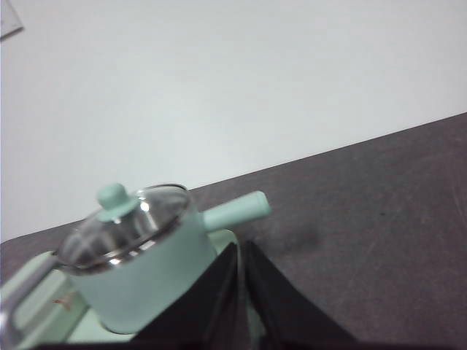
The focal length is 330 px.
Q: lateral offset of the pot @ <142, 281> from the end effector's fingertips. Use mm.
Approximately 95 mm to the left.

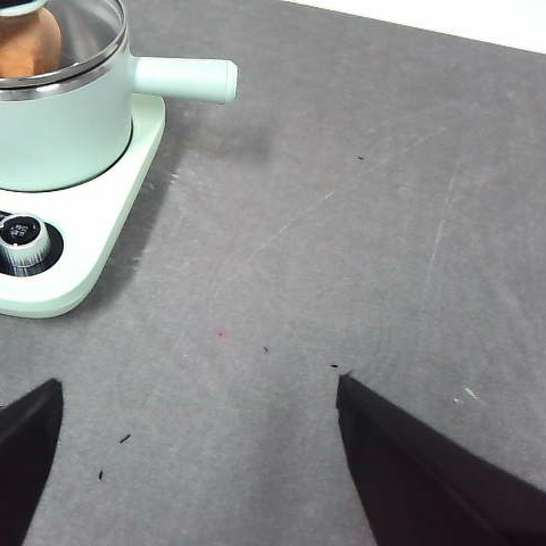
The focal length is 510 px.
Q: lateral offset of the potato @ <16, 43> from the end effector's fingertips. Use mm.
Approximately 127 mm to the left.

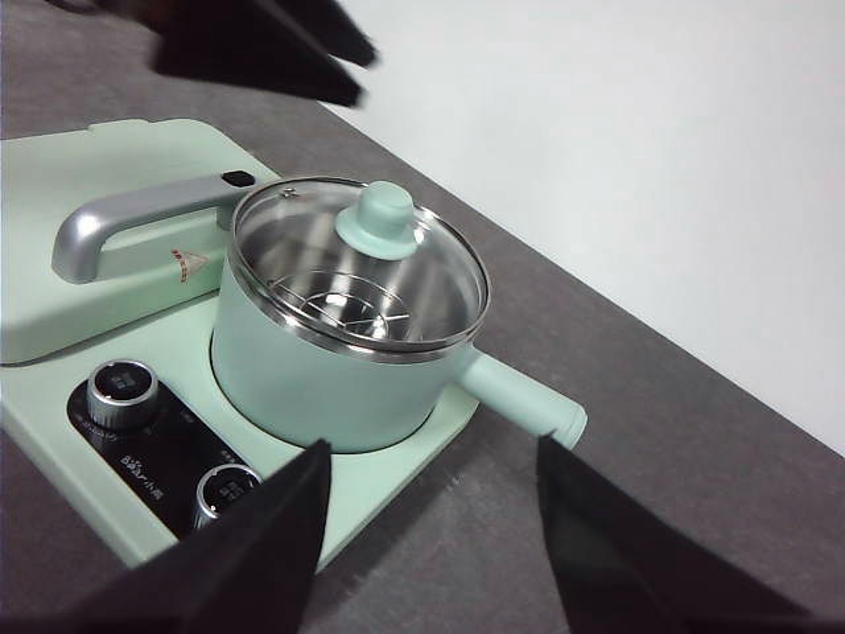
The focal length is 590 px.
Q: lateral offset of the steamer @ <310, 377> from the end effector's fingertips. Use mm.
Approximately 64 mm to the left.

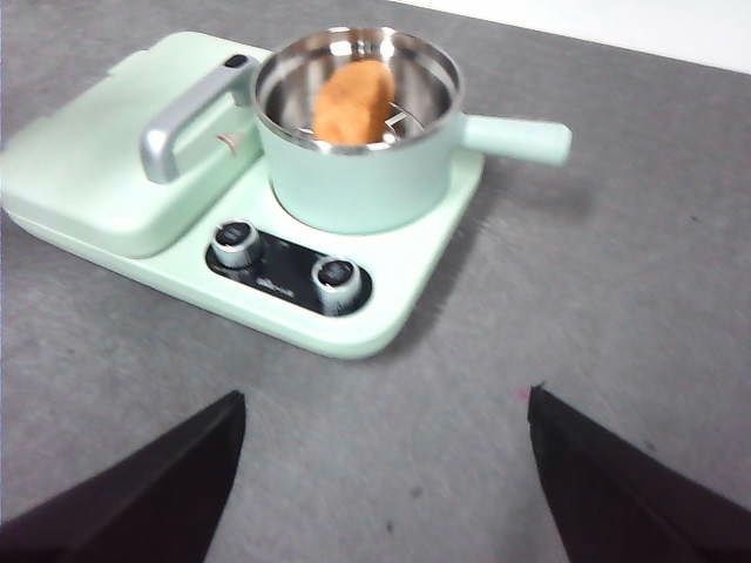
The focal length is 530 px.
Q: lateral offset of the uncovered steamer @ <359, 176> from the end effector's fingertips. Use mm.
Approximately 18 mm to the left.

